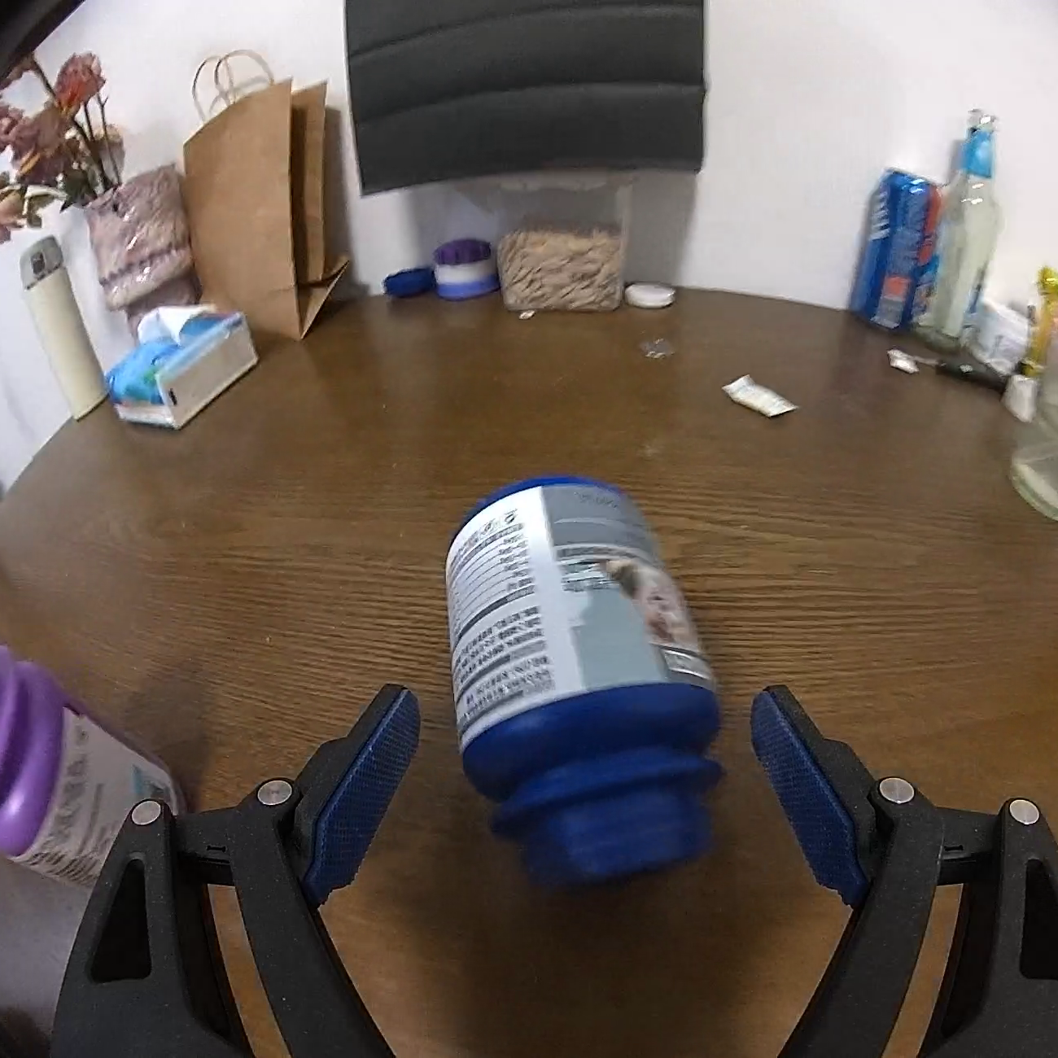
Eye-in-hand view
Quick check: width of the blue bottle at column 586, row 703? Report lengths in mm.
55
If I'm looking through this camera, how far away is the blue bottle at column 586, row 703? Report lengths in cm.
9.0
